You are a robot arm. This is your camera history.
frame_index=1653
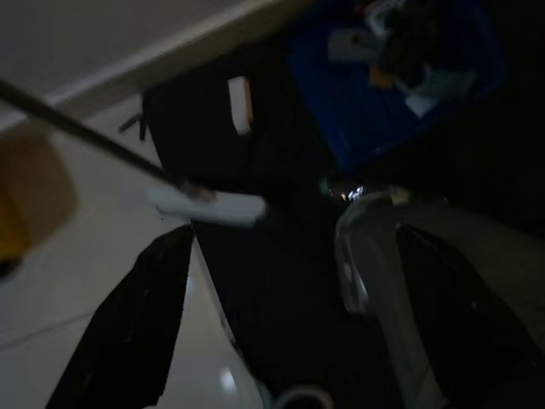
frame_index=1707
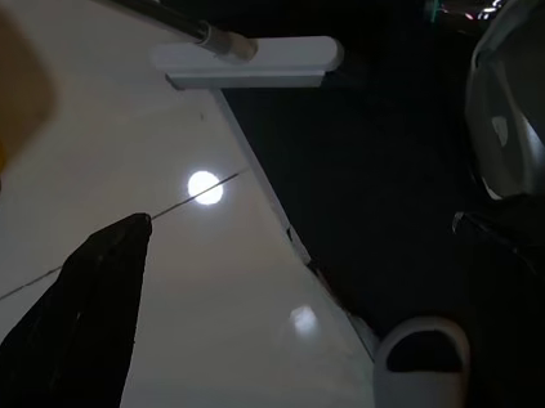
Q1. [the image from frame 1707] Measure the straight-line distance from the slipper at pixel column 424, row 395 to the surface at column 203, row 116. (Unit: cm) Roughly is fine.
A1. I get 41 centimeters.

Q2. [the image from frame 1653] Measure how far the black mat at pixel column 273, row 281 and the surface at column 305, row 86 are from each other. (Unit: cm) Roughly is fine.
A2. Roughly 35 centimeters.

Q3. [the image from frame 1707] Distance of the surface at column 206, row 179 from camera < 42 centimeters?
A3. no

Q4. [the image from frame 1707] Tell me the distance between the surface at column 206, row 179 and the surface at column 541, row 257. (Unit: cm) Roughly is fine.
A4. approx 59 centimeters

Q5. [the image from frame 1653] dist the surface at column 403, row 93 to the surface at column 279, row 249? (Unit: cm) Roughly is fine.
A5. I get 34 centimeters.

